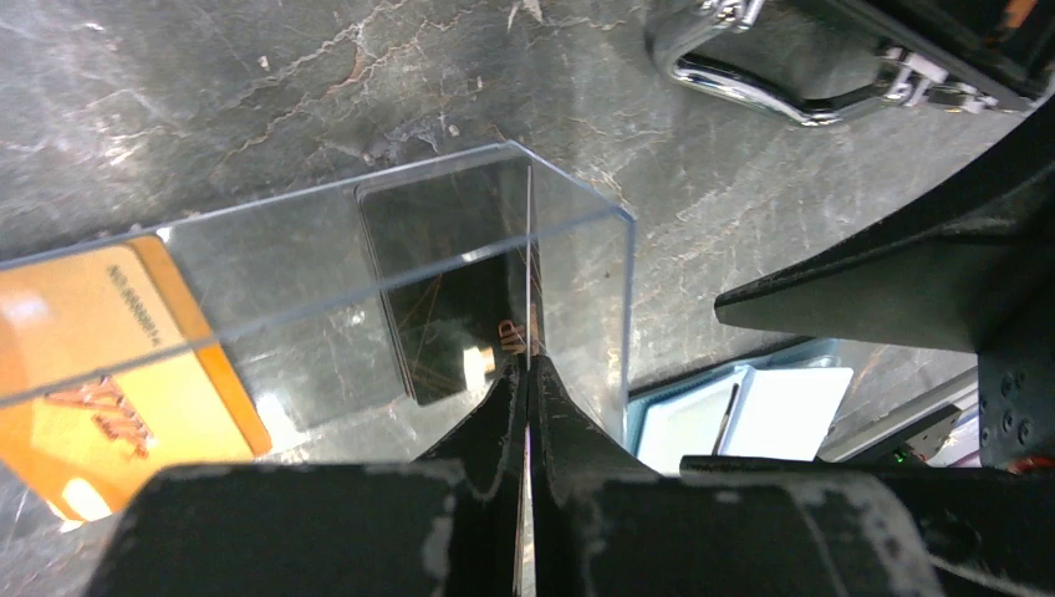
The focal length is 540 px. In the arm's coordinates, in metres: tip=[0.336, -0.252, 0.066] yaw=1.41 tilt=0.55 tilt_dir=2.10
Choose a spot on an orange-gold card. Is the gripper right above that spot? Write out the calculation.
Orange-gold card: at (97, 305)
Where the gripper would land: (461, 278)
Error right in the picture ≈ -0.097 m
Error up in the picture ≈ 0.025 m (as if seen from straight overhead; perspective puts the point's pixel below the landing spot)
Picture right, in the arm's axes = (cos(yaw), sin(yaw)) = (cos(1.41), sin(1.41)) = (0.160, 0.987)
Picture up, in the arm's axes = (-sin(yaw), cos(yaw)) = (-0.987, 0.160)
Move = error right × picture right + error up × picture up = -0.097 × (0.160, 0.987) + 0.025 × (-0.987, 0.160) = (-0.040, -0.092) m
Target = tip + move = (0.336, -0.252) + (-0.040, -0.092) = (0.296, -0.344) m
Distance to move = √((-0.040)² + (-0.092)²) = 0.100 m
Lined up (within 0.02 m)? 0.100 ≥ 0.02, so no
